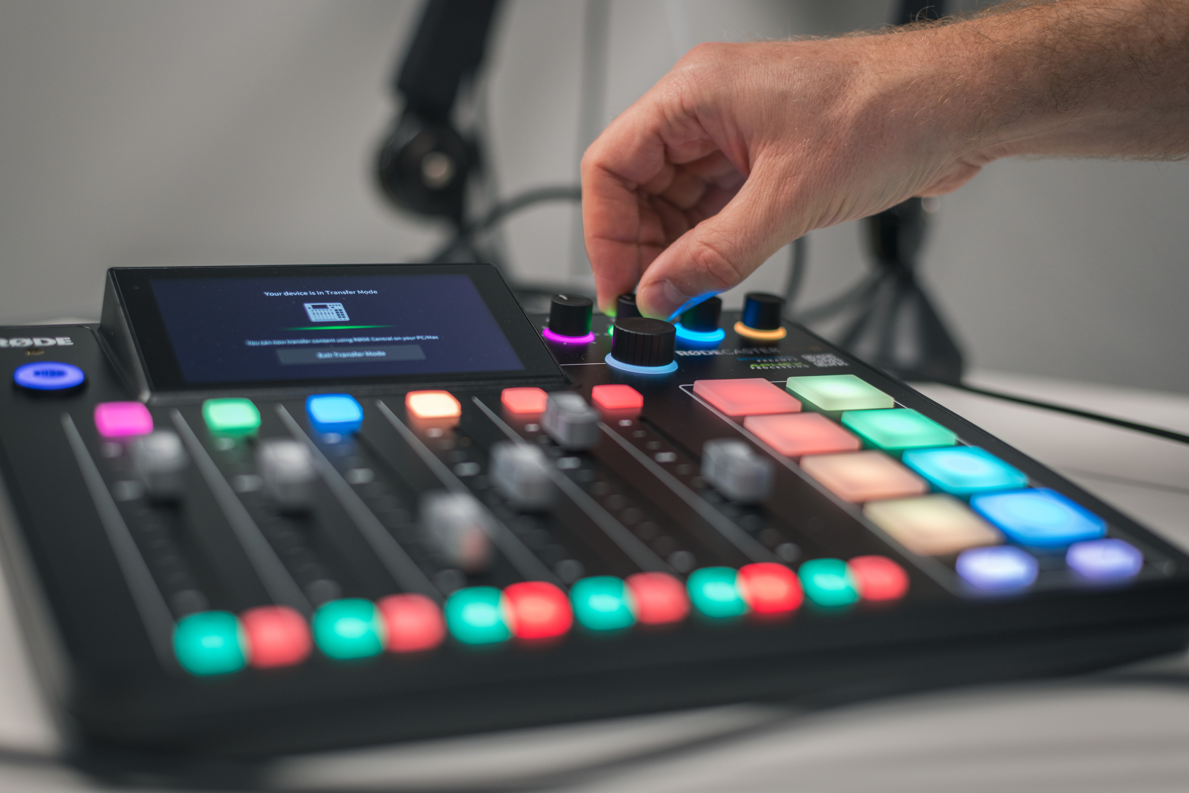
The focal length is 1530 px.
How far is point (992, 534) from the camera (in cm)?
44.1
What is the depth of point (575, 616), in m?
0.397
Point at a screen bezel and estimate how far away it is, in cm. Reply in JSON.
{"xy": [171, 368], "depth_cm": 48.5}
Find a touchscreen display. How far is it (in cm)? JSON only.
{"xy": [331, 327], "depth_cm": 52.1}
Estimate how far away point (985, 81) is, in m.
0.584
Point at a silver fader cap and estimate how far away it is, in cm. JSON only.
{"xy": [457, 529], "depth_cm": 40.1}
